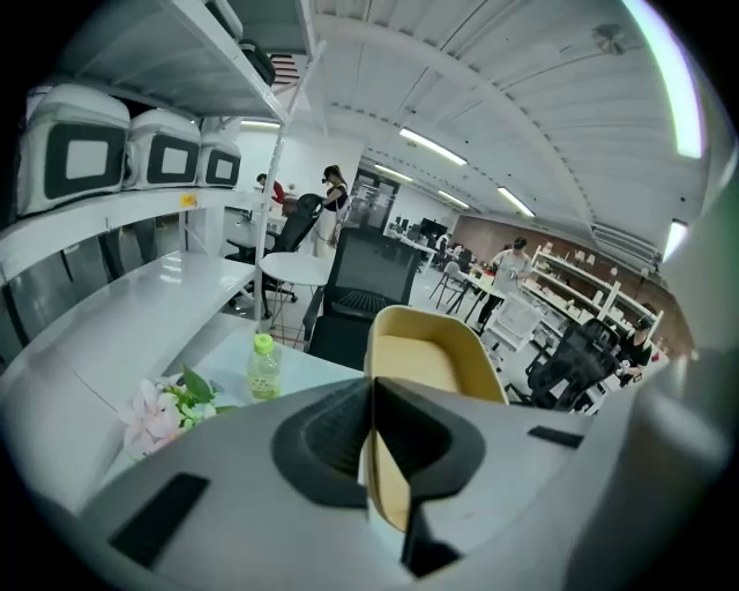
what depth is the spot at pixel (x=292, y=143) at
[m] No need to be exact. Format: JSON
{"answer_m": 3.15}
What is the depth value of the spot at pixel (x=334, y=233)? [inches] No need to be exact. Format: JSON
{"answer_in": 98}
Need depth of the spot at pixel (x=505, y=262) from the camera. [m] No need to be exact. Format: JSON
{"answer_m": 2.19}
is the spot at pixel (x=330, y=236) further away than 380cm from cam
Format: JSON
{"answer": false}
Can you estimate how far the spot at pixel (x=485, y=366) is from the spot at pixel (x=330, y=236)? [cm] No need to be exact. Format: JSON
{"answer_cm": 257}
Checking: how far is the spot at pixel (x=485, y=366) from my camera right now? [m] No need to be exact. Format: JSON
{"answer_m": 0.14}
